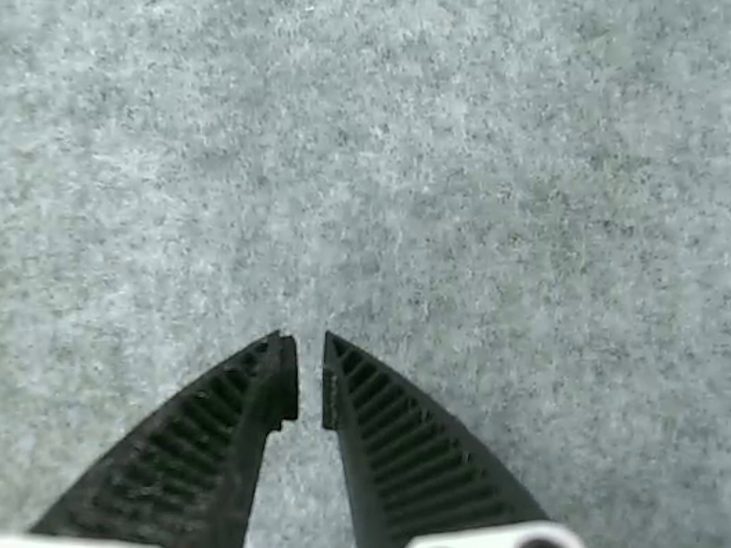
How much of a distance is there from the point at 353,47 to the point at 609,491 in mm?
132

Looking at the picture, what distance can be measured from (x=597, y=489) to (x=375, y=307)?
7.2 cm

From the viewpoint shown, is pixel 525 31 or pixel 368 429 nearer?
pixel 368 429

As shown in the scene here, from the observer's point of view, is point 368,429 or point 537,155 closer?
point 368,429

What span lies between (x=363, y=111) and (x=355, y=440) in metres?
0.092

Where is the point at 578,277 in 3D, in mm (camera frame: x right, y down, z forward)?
(56, 1, 168)

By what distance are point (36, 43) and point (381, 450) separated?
133 millimetres

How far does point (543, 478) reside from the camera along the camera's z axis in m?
0.162

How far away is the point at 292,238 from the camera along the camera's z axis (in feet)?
0.520

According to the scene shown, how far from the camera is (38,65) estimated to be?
155 mm

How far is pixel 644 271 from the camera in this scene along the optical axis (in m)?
0.170

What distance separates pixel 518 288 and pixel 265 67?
0.087 metres

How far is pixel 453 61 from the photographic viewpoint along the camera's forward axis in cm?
16.8

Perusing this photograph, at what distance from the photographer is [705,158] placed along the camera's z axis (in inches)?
6.83

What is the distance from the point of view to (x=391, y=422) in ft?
0.357

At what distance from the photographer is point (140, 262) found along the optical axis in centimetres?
15.4

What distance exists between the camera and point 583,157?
0.170 metres

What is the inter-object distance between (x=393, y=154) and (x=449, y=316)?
4.4cm

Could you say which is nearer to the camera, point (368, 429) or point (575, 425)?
point (368, 429)

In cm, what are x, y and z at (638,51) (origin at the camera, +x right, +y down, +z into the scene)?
(7.4, -6.0, 17.4)

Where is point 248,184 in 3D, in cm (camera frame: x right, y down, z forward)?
(-3.0, -2.3, 15.8)
